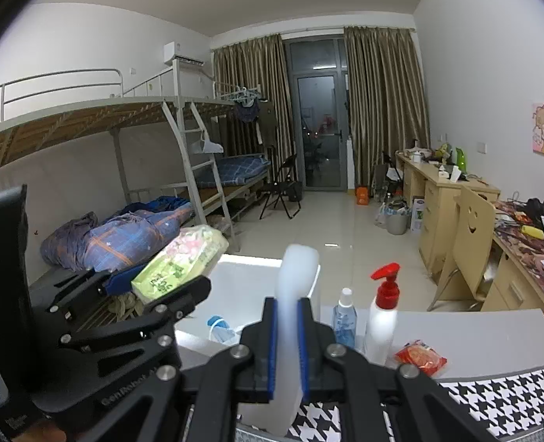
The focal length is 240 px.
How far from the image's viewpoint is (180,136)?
164.5 cm

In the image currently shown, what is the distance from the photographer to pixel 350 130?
3.394 meters

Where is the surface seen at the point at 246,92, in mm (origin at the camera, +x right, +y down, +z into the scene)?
(-347, -1683, 2810)

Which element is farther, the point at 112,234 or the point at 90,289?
the point at 112,234

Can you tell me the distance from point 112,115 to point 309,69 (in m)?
3.045

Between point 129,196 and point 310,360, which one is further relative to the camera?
point 129,196

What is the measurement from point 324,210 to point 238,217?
3.775 feet

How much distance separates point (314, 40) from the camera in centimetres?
302.3

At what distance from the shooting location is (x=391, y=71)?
2.715 metres

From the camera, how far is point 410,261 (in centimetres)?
179.5

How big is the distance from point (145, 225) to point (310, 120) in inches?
123.30

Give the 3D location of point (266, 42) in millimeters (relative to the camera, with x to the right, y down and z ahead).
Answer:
(-138, -2931, 3101)

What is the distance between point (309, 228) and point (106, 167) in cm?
232.6

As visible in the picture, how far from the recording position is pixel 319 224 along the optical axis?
2.728 meters

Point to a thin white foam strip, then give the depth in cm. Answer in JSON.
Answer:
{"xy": [295, 289], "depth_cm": 12.5}

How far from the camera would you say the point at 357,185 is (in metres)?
3.533

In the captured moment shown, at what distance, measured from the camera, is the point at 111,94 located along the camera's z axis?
1.920m

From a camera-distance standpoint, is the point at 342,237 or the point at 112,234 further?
the point at 342,237
